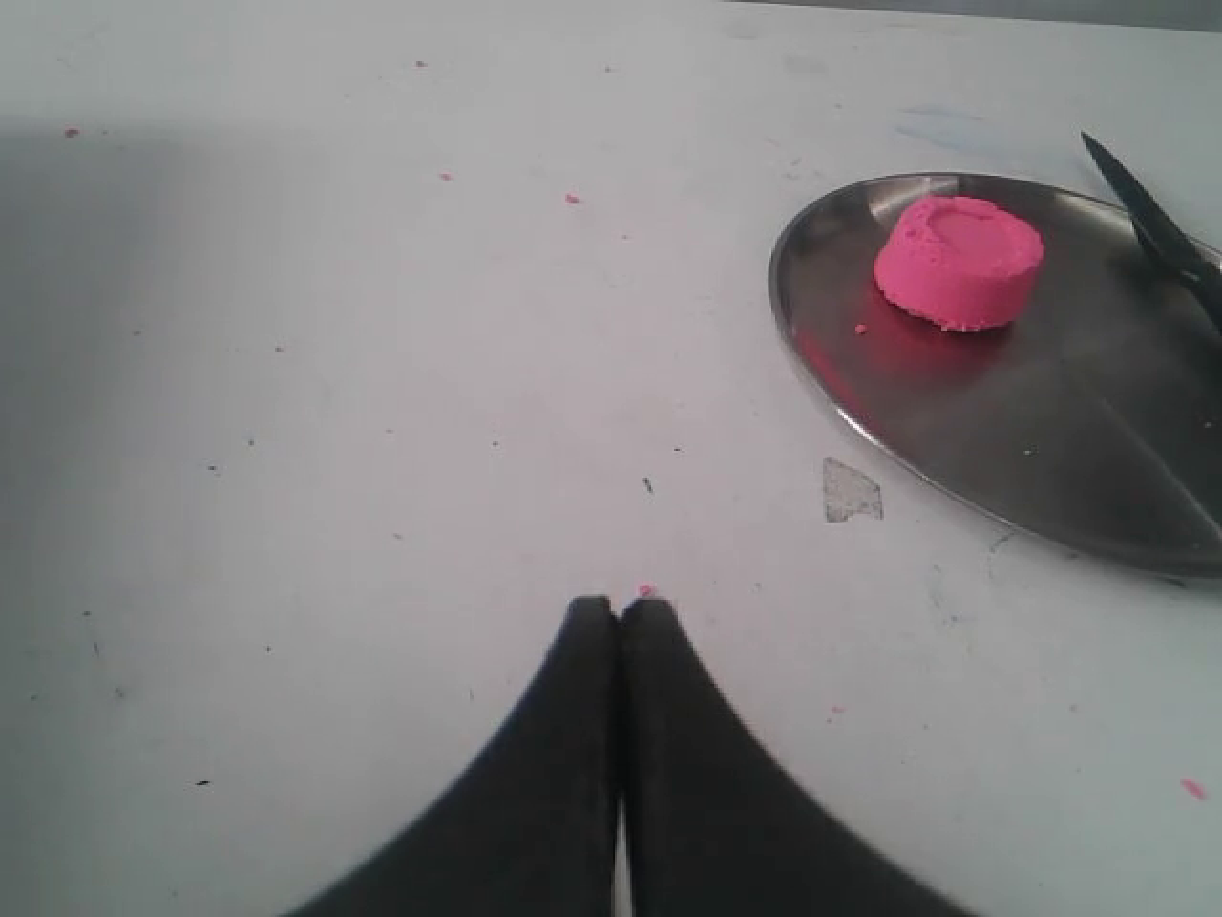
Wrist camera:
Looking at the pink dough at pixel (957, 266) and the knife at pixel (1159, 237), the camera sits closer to the pink dough.
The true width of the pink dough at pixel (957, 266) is 2.5 in.
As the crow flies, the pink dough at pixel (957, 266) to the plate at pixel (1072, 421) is 3.0 in.
